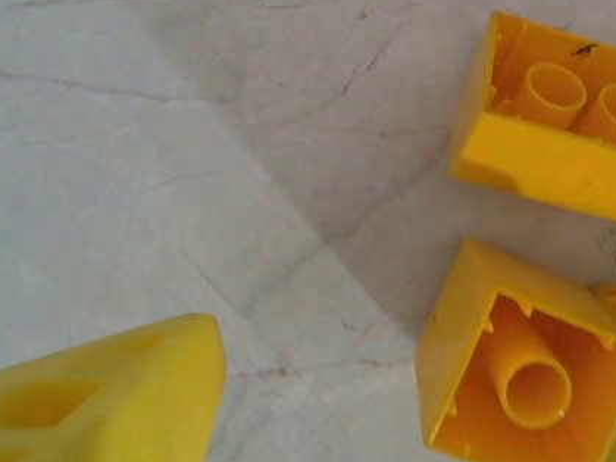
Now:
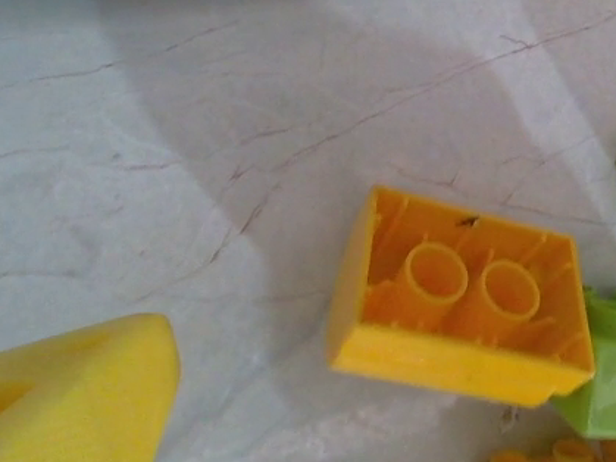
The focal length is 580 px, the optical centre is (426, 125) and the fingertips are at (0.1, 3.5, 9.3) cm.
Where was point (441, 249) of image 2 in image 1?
[560, 69]
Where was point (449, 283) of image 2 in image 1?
[568, 96]
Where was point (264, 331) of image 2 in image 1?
[388, 161]
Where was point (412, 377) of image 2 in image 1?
[532, 183]
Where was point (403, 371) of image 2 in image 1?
[525, 169]
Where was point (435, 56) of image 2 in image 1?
out of view
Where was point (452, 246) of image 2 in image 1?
[570, 69]
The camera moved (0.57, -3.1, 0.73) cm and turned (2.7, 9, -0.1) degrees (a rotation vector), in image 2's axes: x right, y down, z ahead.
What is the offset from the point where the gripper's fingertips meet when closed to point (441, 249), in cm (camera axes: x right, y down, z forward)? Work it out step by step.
Same point in image 1: (560, 69)
Lens distortion: small
With the camera's turn undone = (560, 69) rotated by (-2.7, -9, 0.1) degrees = (466, 98)
Parallax in y = 98 − 249 = -151 px
Pixels from centre = 98 − 125 = -27 px
Depth = (focal length × move down − pixels from centre × move ahead) / parallax = (580 × (-3.1) − (-27) × 0.73) / (-151) = (-1798 − (-19.71)) / (-151) = -1778.29 / (-151) = 11.8 cm
Right of the camera = (x − centre x) × depth / focal length = (441 − 426) × 11.8 / 580 = 0.3 cm
Down from the camera = (y − centre y) × depth / focal length = (249 − 125) × 11.8 / 580 = 2.5 cm
Offset = (right, down, depth) − fingertips = (0.3, 2.5, 11.8) − (0.1, 3.5, 9.3) = (0.2, -1.0, 2.5) cm
Between the fingers? no
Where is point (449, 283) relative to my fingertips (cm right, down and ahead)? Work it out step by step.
Same point in image 1: (568, 96)
Lens distortion: small
With the camera's turn undone = (568, 96) rotated by (-2.7, -9, 0.1) degrees = (474, 124)
Parallax in y = 124 − 283 = -159 px
Pixels from centre = 124 − 125 = -1 px
Depth = (focal length × move down − pixels from centre × move ahead) / parallax = (580 × (-3.1) − (-1) × 0.73) / (-159) = (-1798 − (-0.73)) / (-159) = -1797.27 / (-159) = 11.3 cm
Right of the camera = (x − centre x) × depth / focal length = (449 − 426) × 11.3 / 580 = 0.4 cm
Down from the camera = (y − centre y) × depth / focal length = (283 − 125) × 11.3 / 580 = 3.1 cm
Offset = (right, down, depth) − fingertips = (0.4, 3.1, 11.3) − (0.1, 3.5, 9.3) = (0.3, -0.4, 2.0) cm
Between the fingers? no
